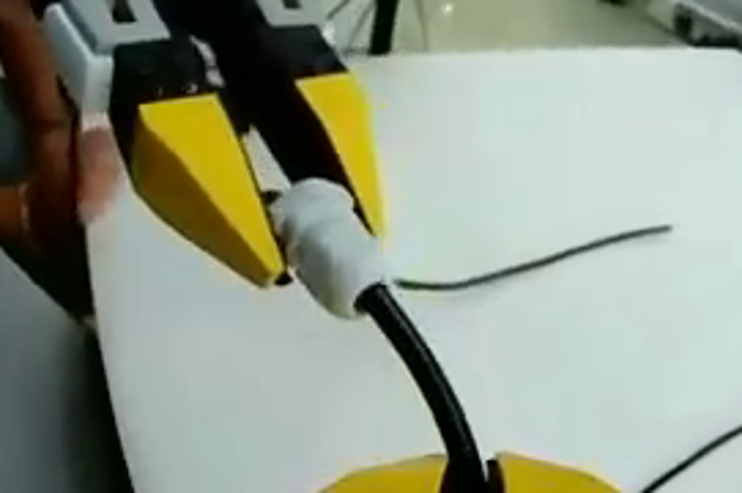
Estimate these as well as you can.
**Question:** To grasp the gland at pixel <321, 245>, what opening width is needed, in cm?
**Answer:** ~1.9cm.

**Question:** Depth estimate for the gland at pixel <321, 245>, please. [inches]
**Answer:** ~4.7in.

